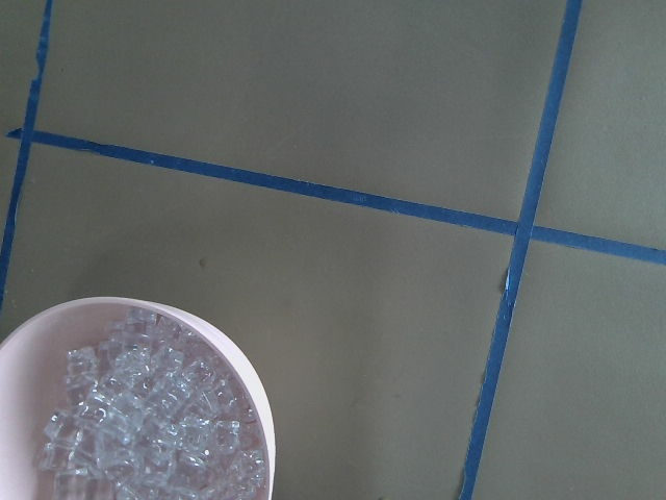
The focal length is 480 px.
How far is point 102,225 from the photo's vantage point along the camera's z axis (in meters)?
0.393

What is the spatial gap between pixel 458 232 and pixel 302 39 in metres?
0.189

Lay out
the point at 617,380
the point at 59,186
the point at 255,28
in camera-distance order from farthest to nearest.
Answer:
1. the point at 59,186
2. the point at 255,28
3. the point at 617,380

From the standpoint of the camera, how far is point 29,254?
0.402 m

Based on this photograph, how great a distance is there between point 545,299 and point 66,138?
398mm

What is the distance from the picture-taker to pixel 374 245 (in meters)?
0.363

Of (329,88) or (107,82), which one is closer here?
(329,88)

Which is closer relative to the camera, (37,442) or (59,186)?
(37,442)

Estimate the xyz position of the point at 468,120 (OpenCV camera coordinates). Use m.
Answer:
(0.099, -0.094, 0.353)

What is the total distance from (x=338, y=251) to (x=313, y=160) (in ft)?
0.236

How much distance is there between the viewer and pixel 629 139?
338 millimetres

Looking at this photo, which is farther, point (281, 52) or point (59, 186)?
point (59, 186)

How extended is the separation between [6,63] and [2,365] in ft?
0.844

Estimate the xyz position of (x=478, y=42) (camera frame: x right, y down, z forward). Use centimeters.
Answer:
(10.5, -15.0, 35.1)

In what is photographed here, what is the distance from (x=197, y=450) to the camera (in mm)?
336

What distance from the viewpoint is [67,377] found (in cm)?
35.3

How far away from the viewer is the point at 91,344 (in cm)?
35.0

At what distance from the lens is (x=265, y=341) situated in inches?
14.77

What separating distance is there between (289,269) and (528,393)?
0.649ft

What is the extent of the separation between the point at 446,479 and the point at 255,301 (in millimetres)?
196

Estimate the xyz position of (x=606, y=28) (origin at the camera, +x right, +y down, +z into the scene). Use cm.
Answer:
(19.2, -15.5, 33.9)

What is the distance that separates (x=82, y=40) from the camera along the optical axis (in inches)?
15.46

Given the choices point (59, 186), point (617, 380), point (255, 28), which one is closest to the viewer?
point (617, 380)
